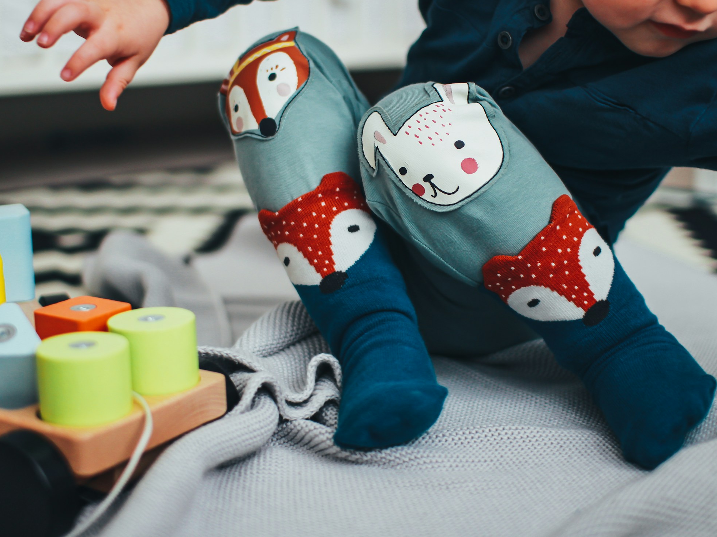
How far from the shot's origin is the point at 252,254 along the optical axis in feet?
3.41

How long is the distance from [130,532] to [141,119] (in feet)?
6.41

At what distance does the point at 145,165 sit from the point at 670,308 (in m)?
1.41

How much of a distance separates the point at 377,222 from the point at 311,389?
0.50 feet

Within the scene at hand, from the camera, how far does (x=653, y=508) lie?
16.1 inches

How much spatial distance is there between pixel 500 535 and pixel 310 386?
0.18 m

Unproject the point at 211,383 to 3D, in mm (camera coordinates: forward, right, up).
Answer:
(476, -100, -78)

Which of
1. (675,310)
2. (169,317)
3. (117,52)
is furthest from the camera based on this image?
(675,310)

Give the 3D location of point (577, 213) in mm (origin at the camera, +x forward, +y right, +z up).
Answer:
(524, 161, 41)

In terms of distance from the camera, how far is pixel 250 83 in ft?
1.96

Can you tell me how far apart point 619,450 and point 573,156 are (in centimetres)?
24

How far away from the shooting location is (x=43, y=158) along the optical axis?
1835 mm

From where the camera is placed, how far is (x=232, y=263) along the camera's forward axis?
992mm

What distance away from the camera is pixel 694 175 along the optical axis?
62.5 inches

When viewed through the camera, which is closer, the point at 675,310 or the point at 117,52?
the point at 117,52

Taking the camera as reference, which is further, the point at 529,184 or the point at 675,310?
the point at 675,310

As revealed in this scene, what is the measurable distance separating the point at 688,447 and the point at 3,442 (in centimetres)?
43

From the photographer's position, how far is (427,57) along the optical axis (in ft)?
2.27

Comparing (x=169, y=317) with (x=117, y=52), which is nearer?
(x=169, y=317)

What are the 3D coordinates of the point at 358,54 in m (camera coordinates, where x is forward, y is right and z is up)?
(1.89, 0.00, 0.57)

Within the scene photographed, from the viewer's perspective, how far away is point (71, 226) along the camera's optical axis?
122 cm

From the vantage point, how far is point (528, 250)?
1.67ft

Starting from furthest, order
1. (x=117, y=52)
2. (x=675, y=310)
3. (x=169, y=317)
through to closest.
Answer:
(x=675, y=310), (x=117, y=52), (x=169, y=317)
